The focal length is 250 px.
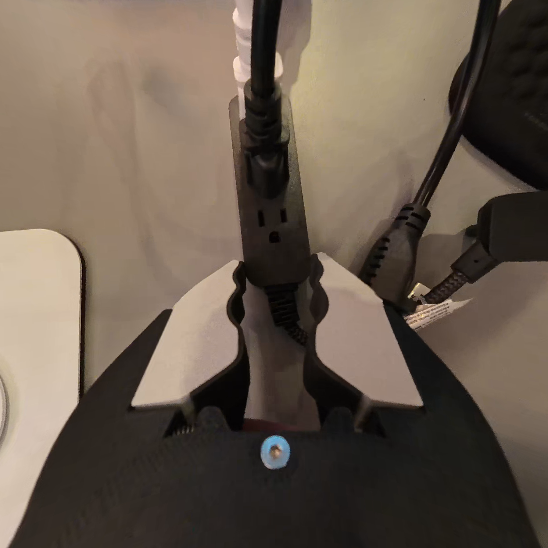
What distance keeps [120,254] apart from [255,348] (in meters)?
0.11

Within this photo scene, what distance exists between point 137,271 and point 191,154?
0.09m

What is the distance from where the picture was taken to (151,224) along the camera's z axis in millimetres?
170

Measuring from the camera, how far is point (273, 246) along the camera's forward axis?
142 mm

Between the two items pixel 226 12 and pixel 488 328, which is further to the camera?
pixel 226 12

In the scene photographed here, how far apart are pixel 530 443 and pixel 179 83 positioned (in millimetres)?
330

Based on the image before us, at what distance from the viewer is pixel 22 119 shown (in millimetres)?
184

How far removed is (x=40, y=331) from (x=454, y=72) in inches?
13.03

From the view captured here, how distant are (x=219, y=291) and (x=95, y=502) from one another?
0.220ft

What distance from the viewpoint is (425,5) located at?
0.18m

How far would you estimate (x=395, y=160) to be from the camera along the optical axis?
170 millimetres

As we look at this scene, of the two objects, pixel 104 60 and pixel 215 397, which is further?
pixel 104 60

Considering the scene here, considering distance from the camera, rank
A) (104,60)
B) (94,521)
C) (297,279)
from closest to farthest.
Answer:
1. (94,521)
2. (297,279)
3. (104,60)

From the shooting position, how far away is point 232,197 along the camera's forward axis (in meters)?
0.17

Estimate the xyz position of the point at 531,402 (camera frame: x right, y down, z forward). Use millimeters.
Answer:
(158, 79, 146)

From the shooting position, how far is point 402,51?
18.1 centimetres

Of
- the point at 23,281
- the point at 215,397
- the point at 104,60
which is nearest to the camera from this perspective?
the point at 215,397

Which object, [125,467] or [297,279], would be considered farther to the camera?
[297,279]

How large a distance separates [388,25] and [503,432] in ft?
0.94

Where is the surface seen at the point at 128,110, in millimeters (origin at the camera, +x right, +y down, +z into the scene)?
(-104, -117, 182)

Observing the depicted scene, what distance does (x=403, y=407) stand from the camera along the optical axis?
0.194ft

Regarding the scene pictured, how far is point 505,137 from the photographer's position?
0.511 ft

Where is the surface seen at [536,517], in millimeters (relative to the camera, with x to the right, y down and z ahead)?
(153, 142, 136)
